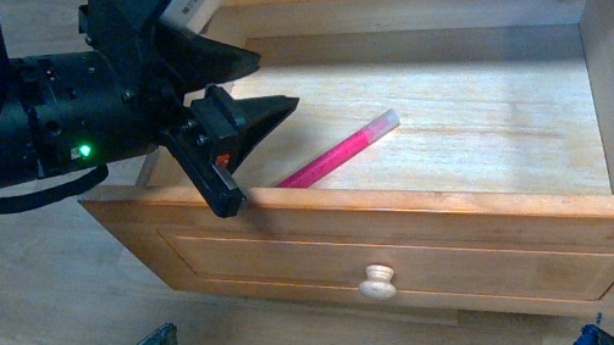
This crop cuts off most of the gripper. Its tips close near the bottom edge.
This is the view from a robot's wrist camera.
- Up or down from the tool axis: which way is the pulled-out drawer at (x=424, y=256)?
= down
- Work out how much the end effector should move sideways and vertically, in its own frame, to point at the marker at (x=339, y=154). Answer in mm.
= right by 2; down by 81
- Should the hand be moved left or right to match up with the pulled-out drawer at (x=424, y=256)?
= right
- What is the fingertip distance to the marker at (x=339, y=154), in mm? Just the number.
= 314
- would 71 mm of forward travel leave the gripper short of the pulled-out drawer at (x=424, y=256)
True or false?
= True
